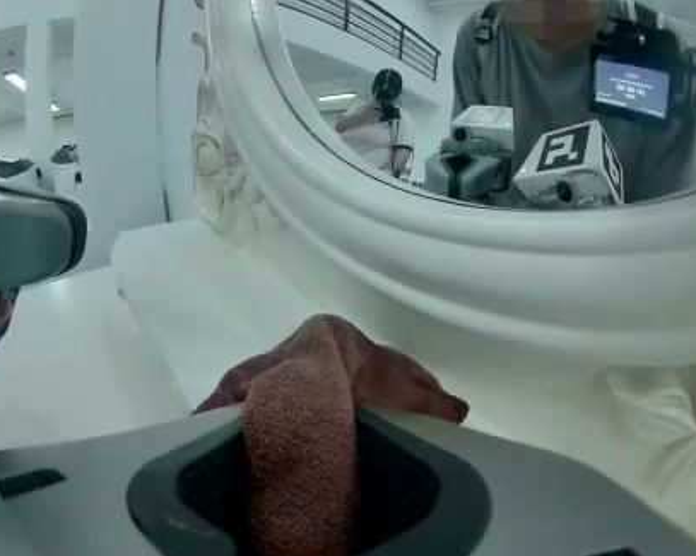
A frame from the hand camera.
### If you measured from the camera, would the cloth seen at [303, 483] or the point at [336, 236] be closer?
the cloth seen at [303, 483]

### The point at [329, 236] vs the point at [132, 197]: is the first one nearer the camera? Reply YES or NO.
YES

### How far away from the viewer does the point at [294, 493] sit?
0.072 m

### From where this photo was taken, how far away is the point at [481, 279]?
0.105 m

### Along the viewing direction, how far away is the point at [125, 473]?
0.039 m

